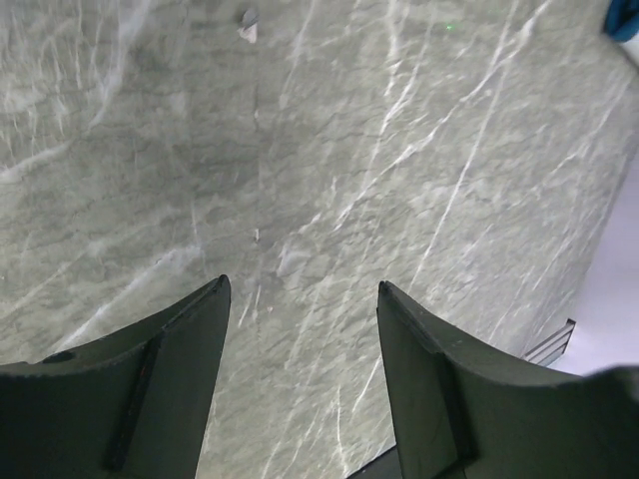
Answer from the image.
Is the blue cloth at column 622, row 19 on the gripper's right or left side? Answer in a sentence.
With respect to the fingers, the blue cloth at column 622, row 19 is located on the right.
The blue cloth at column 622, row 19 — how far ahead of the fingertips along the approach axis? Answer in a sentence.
For the fingertips to be even with the blue cloth at column 622, row 19, the arm must advance 30.2 centimetres.
